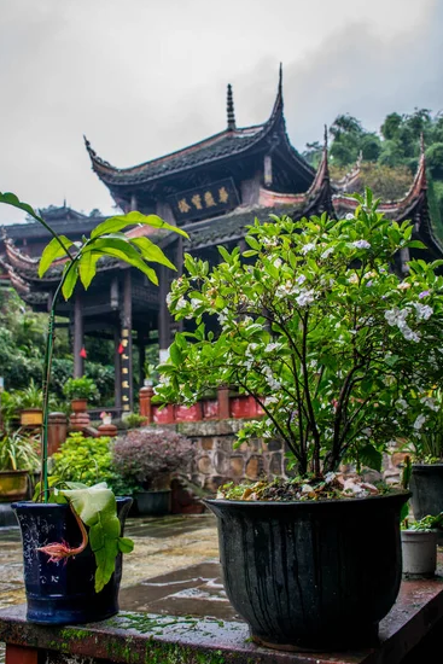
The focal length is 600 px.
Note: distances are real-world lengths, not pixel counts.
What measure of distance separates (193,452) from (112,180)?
1003cm

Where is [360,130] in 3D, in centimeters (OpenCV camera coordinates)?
(842, -1220, 3646)

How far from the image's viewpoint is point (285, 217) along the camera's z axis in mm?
1837

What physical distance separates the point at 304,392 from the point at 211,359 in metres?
0.33

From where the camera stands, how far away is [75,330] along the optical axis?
15.0 m

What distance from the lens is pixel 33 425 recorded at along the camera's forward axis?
10524mm

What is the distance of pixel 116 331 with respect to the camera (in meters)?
16.9

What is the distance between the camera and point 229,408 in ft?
31.3

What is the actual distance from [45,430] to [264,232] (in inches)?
35.7

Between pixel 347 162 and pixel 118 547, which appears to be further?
pixel 347 162

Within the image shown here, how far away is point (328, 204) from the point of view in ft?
38.7

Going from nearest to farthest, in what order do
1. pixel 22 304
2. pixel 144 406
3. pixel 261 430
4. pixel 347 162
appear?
1. pixel 261 430
2. pixel 144 406
3. pixel 22 304
4. pixel 347 162

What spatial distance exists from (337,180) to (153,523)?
17.4 m

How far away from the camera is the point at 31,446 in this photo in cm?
912

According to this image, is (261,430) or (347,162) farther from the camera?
(347,162)

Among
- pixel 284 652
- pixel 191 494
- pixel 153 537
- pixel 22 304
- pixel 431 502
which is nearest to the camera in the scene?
pixel 284 652

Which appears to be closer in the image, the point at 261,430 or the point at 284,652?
the point at 284,652

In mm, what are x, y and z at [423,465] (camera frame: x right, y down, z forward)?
(1039, 687, 3131)

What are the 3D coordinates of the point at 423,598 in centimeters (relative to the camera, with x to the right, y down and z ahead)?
(63, 83, 191)

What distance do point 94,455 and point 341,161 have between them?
2930cm

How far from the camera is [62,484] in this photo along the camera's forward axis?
198cm

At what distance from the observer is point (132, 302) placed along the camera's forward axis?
14.8m

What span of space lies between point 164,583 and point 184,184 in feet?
44.5
